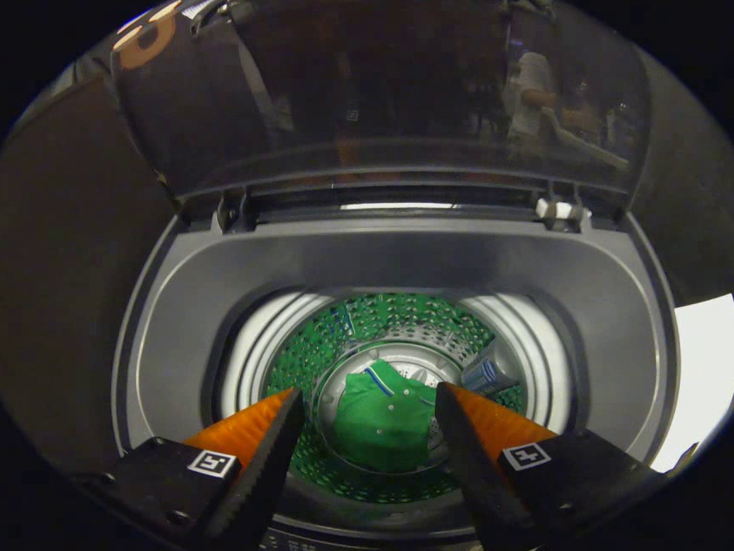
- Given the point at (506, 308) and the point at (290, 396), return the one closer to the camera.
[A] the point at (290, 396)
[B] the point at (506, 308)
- [A]
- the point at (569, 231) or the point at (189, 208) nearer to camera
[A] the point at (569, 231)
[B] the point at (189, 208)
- [A]
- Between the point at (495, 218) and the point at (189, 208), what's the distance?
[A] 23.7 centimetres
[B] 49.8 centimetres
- [A]
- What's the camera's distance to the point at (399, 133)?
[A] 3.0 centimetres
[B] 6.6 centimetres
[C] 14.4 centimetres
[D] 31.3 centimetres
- [C]
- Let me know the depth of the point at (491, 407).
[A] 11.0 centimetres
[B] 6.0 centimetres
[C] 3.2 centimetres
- [A]
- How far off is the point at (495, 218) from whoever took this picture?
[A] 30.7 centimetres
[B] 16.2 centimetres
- [B]
